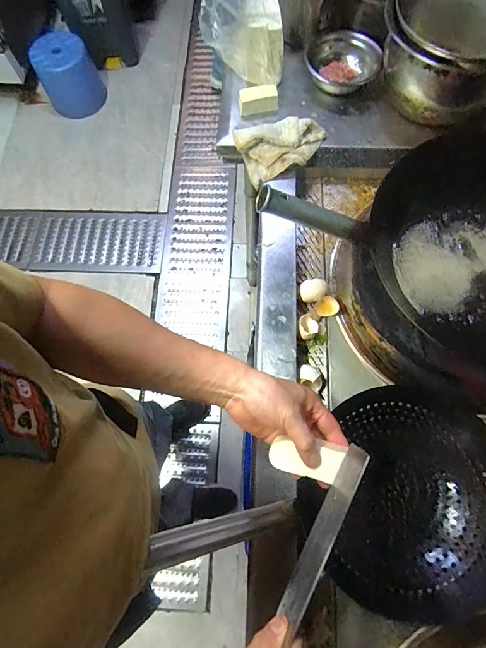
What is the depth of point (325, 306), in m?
0.65
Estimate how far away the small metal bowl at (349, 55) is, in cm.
78.0
